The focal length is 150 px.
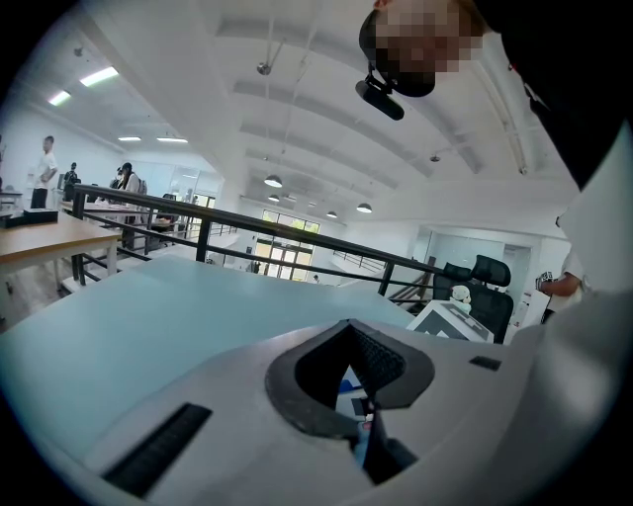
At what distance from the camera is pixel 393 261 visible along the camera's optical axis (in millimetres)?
1178

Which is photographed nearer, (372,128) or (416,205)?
(372,128)

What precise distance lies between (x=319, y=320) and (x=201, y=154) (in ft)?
13.637

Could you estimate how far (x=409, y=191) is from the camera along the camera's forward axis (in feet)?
14.884

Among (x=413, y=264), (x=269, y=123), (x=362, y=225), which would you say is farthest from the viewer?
(x=362, y=225)

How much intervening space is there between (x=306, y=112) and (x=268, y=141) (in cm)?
187.5

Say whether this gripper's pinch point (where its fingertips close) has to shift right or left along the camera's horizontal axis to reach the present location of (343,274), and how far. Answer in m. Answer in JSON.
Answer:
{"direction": "right", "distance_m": 0.226}

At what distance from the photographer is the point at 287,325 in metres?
0.381

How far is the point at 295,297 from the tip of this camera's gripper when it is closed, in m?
0.501

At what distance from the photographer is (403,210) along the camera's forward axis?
4662mm

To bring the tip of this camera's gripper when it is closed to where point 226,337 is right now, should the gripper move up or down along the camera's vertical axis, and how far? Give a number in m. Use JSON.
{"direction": "down", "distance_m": 0.144}

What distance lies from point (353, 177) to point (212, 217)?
5541mm

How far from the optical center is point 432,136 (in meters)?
2.289

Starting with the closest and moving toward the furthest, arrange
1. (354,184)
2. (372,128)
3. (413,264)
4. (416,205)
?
(413,264) → (372,128) → (416,205) → (354,184)

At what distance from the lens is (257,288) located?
0.572 meters

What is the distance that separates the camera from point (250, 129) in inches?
143.59

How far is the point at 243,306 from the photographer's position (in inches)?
16.09

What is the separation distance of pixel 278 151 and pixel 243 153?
1.470 m

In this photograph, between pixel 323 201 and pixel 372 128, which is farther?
pixel 323 201

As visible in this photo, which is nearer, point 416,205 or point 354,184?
point 416,205

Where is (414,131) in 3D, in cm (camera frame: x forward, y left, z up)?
(242.9, -229.8, 263.2)

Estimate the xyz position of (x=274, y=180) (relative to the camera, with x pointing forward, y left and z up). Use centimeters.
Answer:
(408.3, 116.2, 200.6)

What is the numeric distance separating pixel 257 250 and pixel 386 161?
666.5cm

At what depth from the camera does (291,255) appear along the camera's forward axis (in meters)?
7.345

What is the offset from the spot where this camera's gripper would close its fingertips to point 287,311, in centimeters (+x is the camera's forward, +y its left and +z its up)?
(34.8, 9.4, -15.9)

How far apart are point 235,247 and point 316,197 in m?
4.728

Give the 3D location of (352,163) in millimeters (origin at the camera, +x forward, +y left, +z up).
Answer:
(4498, -1318, 2847)
